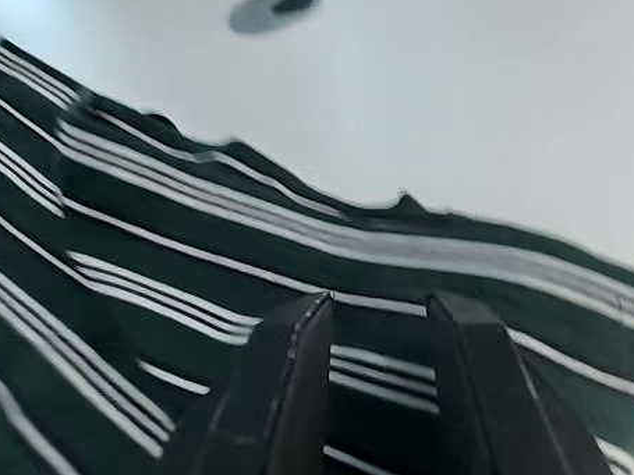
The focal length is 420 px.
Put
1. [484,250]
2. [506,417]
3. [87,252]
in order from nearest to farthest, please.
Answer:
[506,417]
[484,250]
[87,252]

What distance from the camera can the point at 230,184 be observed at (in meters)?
0.18

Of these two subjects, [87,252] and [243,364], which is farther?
[87,252]

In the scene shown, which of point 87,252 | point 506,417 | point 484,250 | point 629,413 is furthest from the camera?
point 87,252

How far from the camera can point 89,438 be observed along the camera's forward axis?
125 mm

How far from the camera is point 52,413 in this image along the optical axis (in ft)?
0.44

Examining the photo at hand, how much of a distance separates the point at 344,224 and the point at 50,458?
0.11m

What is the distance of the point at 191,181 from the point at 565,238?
0.14 meters

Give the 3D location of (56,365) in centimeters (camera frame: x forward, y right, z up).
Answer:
(14.5, -8.4, -4.2)

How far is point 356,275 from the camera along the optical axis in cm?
13.4

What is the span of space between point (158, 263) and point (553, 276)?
0.13 meters

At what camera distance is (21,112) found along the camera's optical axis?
0.822ft

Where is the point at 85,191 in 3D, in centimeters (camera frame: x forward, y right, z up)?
(19.6, -9.7, 1.8)

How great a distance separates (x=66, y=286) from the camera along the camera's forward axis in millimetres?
166

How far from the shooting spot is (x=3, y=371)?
14.9 centimetres

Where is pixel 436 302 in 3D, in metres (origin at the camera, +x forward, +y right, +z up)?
(0.090, 0.026, -0.014)

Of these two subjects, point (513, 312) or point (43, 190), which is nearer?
point (513, 312)

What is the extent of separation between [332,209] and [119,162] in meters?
0.10

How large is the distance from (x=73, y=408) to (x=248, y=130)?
131 mm

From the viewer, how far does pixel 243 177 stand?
0.590 ft

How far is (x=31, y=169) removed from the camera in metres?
0.22

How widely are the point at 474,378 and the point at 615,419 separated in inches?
2.31

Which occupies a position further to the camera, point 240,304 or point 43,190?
point 43,190
